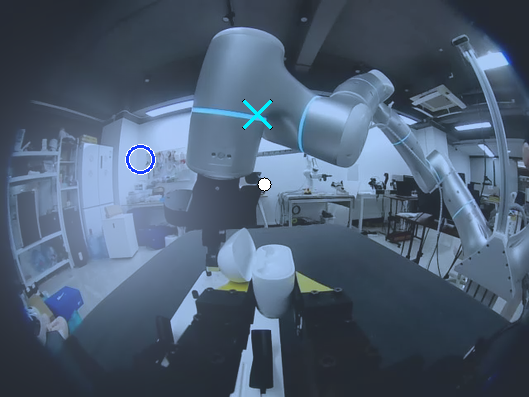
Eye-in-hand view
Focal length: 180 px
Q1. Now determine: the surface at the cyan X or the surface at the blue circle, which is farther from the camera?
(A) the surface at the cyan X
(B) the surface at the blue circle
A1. B

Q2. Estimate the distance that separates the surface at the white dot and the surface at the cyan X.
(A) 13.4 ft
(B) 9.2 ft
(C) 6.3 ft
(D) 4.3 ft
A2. B

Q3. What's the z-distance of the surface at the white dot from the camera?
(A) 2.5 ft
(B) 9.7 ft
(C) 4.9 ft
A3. B

